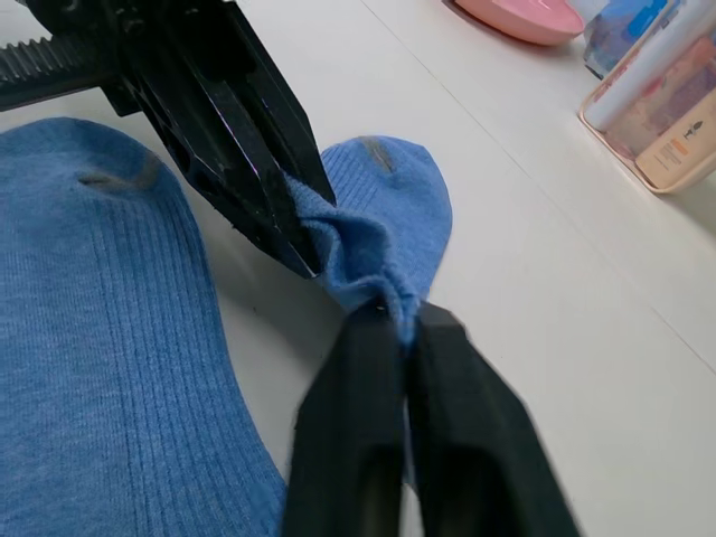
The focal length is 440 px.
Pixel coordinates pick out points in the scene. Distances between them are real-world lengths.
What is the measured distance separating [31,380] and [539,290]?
214 millimetres

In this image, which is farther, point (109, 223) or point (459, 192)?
point (459, 192)

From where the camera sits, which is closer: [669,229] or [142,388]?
[142,388]

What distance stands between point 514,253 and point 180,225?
16.8 cm

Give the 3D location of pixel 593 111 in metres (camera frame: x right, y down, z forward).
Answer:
(0.213, -0.143, 0.389)

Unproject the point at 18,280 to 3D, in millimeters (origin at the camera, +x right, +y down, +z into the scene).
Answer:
(-104, 3, 133)

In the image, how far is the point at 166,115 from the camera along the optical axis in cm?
10.8

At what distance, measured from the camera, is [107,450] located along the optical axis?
11.4 cm

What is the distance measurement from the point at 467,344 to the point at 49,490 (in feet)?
0.35

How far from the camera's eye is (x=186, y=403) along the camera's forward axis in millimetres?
128

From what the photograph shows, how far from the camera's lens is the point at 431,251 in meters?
0.21

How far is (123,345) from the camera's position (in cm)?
13.3

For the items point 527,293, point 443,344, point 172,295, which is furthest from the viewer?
point 527,293

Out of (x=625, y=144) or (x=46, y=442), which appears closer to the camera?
(x=46, y=442)

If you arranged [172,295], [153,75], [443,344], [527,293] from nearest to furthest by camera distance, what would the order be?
[443,344], [153,75], [172,295], [527,293]

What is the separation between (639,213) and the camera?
1.080ft

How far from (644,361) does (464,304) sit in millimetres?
108

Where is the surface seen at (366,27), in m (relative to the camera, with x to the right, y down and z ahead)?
(0.007, -0.197, 0.352)

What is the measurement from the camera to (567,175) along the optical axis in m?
0.32

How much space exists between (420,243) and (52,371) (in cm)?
15.1

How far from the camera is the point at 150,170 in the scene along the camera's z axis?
17.6 centimetres

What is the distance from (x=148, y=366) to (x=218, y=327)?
0.03 m

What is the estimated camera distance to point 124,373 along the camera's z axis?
0.417 feet
